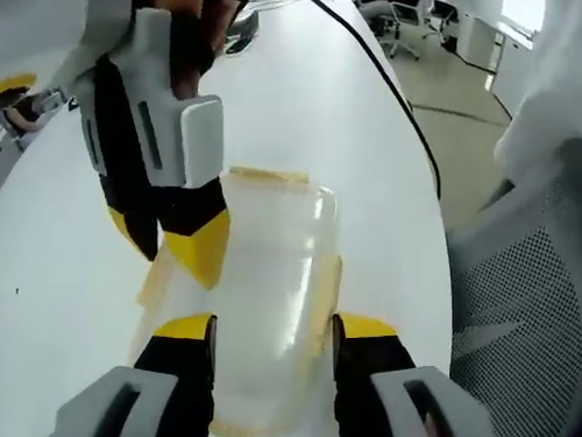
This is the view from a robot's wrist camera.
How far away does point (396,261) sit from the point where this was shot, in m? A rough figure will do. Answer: Roughly 0.21m.
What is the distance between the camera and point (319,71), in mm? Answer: Roughly 413mm.
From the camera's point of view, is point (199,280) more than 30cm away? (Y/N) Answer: N.
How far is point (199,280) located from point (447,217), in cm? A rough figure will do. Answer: Roughly 128cm.
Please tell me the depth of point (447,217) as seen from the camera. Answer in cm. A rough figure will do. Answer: Roughly 108cm.
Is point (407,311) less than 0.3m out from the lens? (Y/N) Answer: Y.
